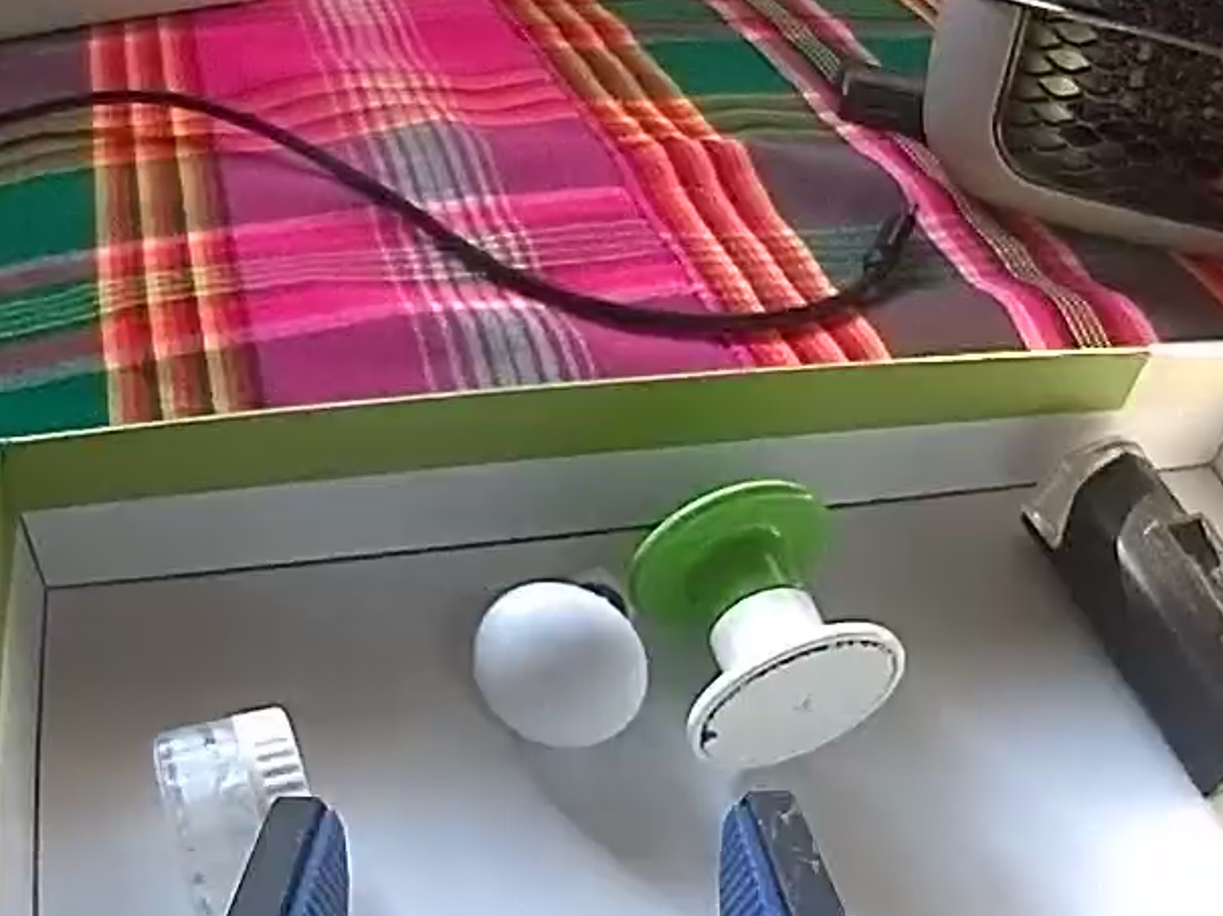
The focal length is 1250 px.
Compared with the white cap at 277,749, which side is the white ball at 560,666 on in the image, left or right?
1. right 2. left
1. right
With the gripper camera view in mind, would the white ball at 560,666 be narrower than 50 millimetres?
1. Yes 2. No
1. Yes
